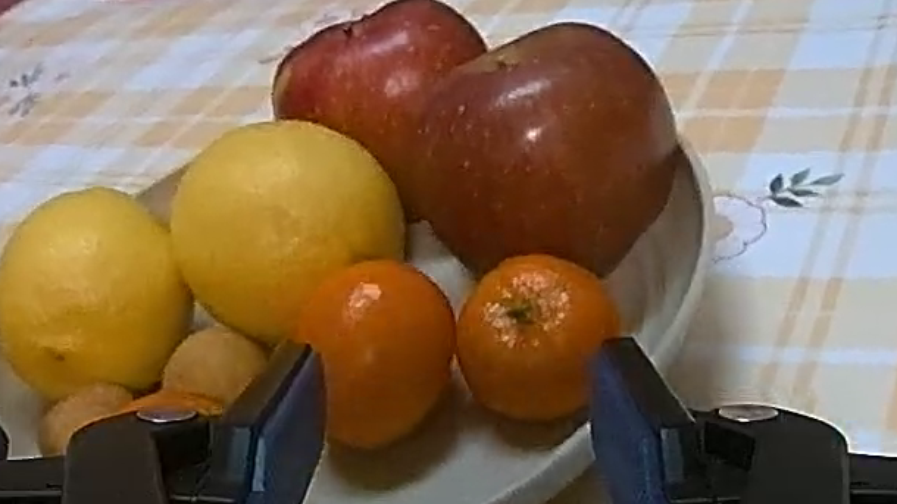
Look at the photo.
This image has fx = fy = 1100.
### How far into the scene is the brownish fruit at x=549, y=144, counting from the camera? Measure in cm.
24.1 cm

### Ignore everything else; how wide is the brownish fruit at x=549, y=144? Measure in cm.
6.0 cm

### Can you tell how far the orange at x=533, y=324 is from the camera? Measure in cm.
22.2 cm

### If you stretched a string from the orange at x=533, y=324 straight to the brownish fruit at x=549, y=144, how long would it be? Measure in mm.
41 mm

